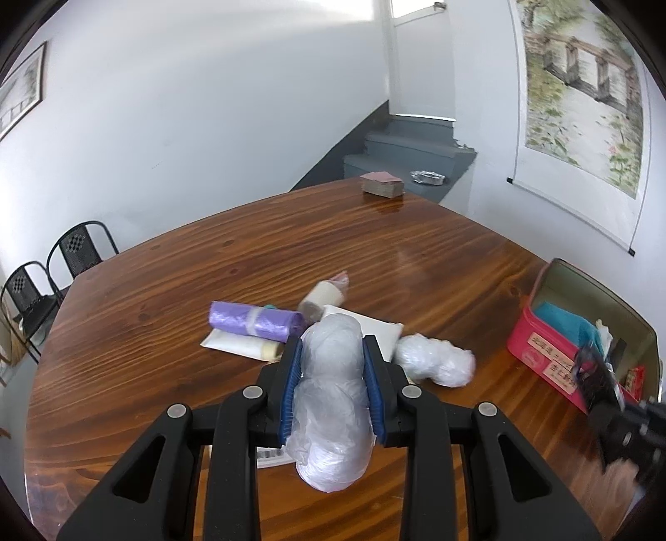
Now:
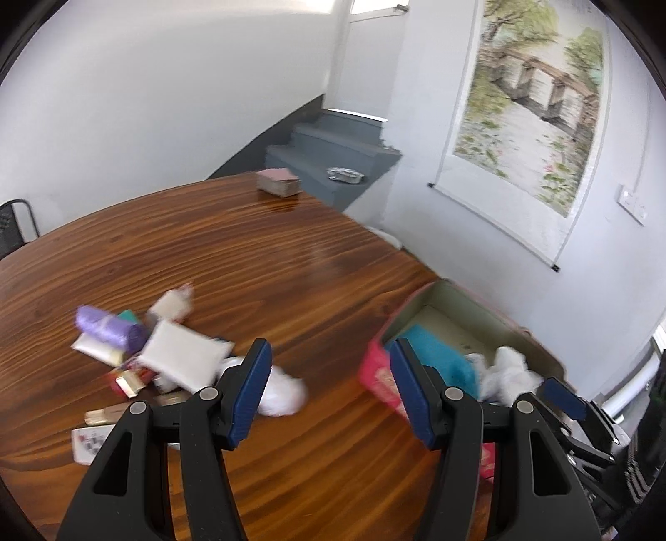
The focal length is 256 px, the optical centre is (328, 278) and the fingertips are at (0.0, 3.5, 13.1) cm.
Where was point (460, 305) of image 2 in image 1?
[573, 280]
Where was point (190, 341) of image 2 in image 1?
[367, 322]
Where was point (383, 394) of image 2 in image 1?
[532, 360]
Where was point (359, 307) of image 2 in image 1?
[493, 289]
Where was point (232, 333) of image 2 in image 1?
[395, 317]
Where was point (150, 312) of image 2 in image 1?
[305, 302]
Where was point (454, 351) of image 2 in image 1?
[579, 317]
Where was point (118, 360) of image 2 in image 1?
[272, 353]
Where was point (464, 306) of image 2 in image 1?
[576, 281]
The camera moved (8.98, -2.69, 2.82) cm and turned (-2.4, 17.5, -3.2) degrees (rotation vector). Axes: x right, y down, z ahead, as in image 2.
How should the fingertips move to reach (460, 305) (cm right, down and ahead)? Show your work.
In image 1: (573, 280)
Lens distortion: too large to triangulate
Depth: about 32.3 cm
Right of the camera: about 18.5 cm
Down from the camera: about 3.8 cm
From the fingertips = (right, down, depth) - fingertips = (18.5, 3.8, 32.3) - (0.0, 3.5, 13.1) = (18.5, 0.3, 19.2) cm
Would the fingertips close on that exact spot? no
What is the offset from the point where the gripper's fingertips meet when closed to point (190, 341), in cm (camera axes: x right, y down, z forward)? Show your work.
In image 1: (367, 322)
Lens distortion: too large to triangulate
Depth: about 20.9 cm
Right of the camera: about -12.9 cm
Down from the camera: about 5.9 cm
From the fingertips = (right, down, depth) - fingertips = (-12.9, 5.9, 20.9) - (0.0, 3.5, 13.1) = (-12.9, 2.4, 7.8) cm
Would the fingertips close on that exact spot? no
